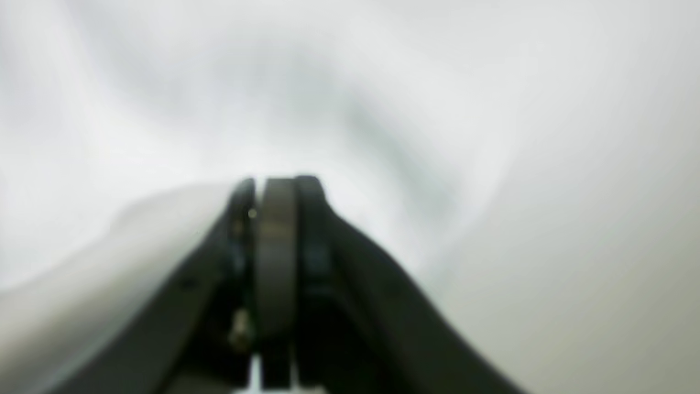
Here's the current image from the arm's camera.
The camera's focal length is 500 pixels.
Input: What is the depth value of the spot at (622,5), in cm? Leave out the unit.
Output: 14.7
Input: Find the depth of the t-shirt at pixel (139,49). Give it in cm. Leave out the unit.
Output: 13.2
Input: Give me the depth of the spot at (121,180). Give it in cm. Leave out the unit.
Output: 13.5
